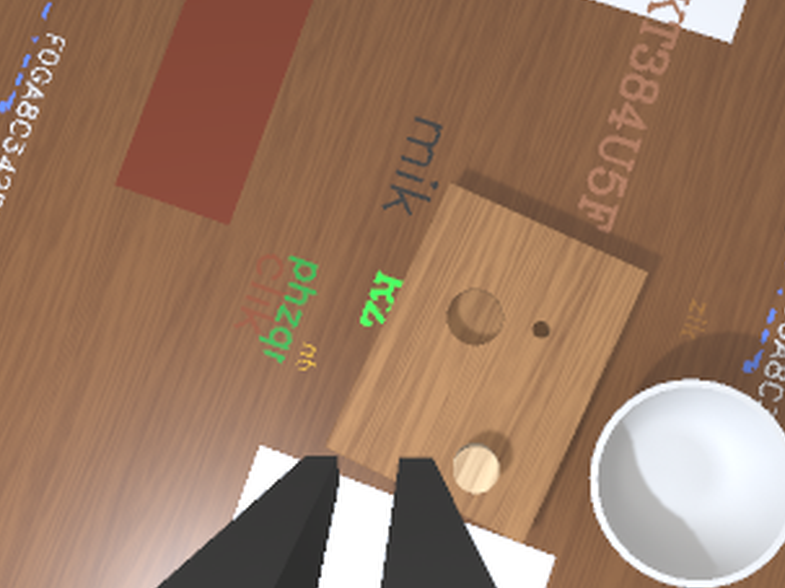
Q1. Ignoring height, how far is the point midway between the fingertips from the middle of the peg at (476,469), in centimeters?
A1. 3.8

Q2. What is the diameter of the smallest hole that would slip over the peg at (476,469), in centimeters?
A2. 2.0

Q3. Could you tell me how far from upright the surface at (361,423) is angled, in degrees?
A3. 90

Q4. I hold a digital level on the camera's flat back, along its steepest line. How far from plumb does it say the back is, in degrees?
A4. 83

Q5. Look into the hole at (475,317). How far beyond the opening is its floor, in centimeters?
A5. 0.8

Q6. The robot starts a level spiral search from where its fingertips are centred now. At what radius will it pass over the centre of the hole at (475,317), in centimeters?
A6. 4.2

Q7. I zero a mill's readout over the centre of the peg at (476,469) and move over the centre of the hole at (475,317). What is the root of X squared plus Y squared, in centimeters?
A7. 6.5

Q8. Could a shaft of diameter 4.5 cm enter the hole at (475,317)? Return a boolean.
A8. False

